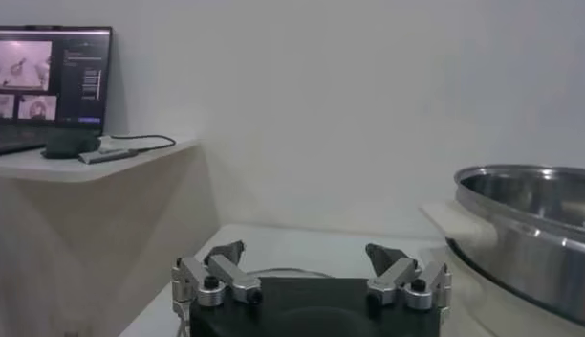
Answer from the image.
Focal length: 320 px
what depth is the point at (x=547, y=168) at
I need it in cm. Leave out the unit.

42.3

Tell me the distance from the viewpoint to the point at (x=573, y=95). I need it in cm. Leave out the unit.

61.7

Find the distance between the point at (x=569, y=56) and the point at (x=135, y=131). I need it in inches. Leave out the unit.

37.4

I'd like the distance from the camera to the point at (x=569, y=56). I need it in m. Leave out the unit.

0.608

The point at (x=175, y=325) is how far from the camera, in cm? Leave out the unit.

44.5

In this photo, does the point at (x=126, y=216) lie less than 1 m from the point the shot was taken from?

Yes.

